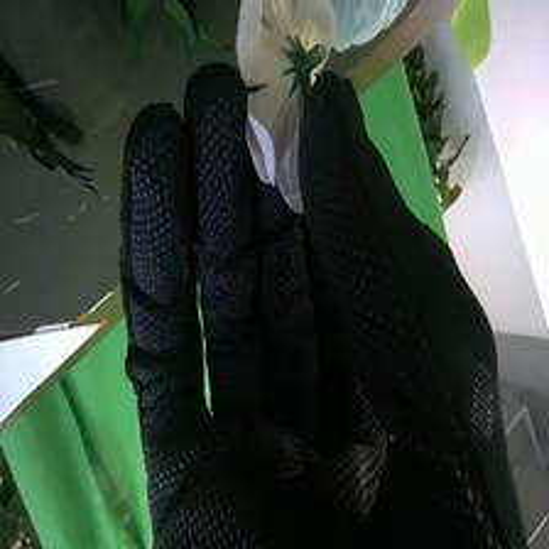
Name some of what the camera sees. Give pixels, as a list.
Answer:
- pale blue bloom (368, 18)
- white flower (278, 116)

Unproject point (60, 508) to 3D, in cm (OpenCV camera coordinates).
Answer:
(-88.9, 54.4, 112.3)

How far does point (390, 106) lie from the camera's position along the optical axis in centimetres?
124.1

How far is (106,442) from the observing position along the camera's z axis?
1180mm

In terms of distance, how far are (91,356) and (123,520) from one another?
0.420 metres

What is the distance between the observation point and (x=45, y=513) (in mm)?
1110

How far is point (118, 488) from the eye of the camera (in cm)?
118.0

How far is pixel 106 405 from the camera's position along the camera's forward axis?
118.7cm

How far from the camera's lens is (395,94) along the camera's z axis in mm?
1247

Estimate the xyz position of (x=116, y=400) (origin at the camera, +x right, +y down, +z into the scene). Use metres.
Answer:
(-0.699, 0.314, 1.196)

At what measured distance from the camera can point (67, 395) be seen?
3.805 ft

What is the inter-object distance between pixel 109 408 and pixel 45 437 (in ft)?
0.789

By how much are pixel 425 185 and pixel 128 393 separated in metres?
1.428

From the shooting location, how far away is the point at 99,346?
119.4 cm
